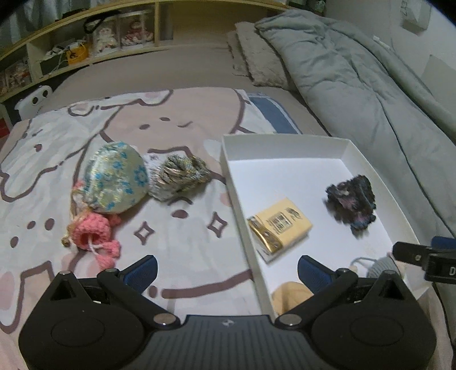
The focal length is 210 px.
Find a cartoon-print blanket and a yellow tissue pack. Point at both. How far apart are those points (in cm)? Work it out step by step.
Cartoon-print blanket: pixel (190, 233), depth ~ 26.7 cm
Yellow tissue pack: pixel (279, 226), depth ~ 24.5 cm
Gap in the image plane ~ 10.8 cm
Depth gap = 26.7 - 24.5 = 2.2 cm
Straight-line distance = sqrt(gap in the image plane**2 + depth gap**2) = sqrt(10.8**2 + 2.2**2) = 11.0 cm
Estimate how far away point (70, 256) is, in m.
0.215
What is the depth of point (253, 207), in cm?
29.3
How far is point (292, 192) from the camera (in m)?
0.319
